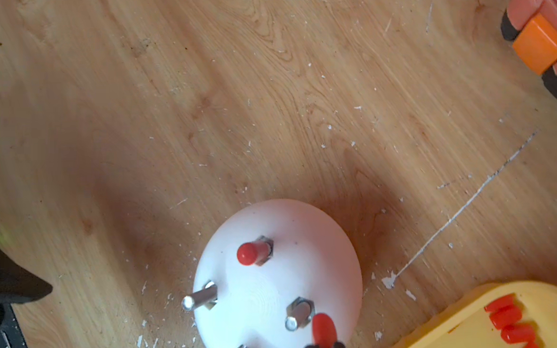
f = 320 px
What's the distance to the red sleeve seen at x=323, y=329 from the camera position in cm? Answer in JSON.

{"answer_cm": 10.1}

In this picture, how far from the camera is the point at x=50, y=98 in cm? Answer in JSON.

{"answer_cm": 41.2}

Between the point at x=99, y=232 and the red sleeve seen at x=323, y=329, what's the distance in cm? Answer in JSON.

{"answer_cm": 33.2}

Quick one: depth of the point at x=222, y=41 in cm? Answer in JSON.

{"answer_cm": 35.3}

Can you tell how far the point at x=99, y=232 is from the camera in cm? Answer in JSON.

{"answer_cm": 36.6}

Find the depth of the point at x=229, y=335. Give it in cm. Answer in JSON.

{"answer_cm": 18.7}

